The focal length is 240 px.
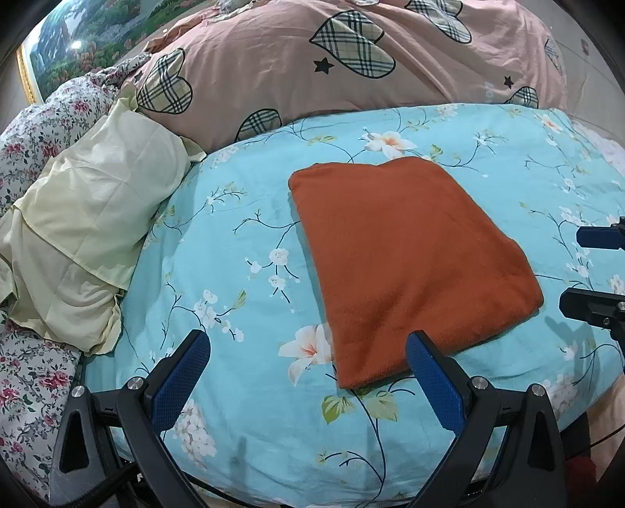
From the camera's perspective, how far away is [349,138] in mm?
475

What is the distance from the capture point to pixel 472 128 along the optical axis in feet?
1.314

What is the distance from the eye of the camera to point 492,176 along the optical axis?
32.0 centimetres

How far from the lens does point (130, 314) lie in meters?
0.327

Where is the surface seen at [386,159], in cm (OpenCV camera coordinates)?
(14.9, -19.5, 41.1)

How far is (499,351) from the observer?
0.168 metres

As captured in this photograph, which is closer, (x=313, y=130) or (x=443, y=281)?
(x=443, y=281)

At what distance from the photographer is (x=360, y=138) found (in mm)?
467

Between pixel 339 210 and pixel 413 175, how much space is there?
0.140 m

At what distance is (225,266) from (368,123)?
1.478 ft

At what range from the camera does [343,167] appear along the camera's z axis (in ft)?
1.222

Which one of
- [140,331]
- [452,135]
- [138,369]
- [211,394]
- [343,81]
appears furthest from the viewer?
[343,81]

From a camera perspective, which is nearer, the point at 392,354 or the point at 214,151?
the point at 392,354

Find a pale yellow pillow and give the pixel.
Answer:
(86,219)

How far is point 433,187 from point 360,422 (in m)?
0.298

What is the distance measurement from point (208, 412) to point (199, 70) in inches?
28.00

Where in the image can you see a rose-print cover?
(31, 133)

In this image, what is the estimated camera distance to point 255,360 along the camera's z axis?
0.237 meters

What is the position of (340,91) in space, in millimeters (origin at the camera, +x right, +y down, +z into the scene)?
(79, -425, 486)
